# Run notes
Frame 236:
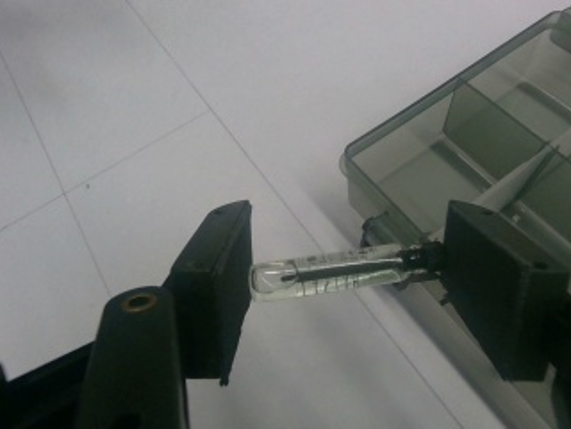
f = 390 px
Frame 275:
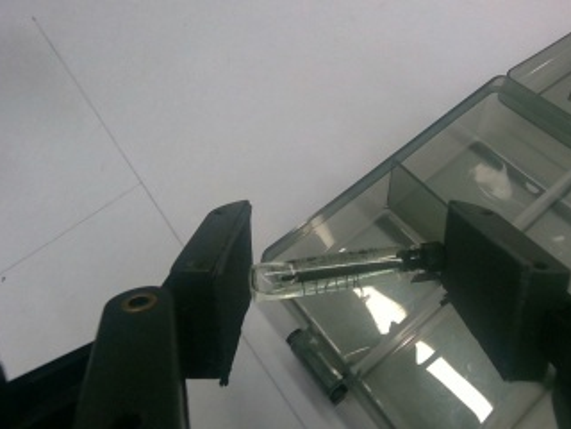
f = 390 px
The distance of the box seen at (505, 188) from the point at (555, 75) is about 0.06 m.
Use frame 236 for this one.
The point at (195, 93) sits 0.24 m from the camera.
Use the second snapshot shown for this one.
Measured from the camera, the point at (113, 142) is 0.23 m away.
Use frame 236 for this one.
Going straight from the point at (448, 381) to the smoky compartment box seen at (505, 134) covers 0.10 m.
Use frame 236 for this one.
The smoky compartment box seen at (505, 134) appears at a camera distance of 0.16 m.
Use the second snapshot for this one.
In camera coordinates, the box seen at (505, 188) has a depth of 0.18 m.
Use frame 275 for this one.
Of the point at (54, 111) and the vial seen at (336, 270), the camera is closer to the vial seen at (336, 270).
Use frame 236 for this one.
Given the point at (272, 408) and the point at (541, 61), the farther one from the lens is the point at (541, 61).
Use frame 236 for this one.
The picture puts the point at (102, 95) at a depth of 0.25 m.
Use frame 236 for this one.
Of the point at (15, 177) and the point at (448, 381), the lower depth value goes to the point at (448, 381).
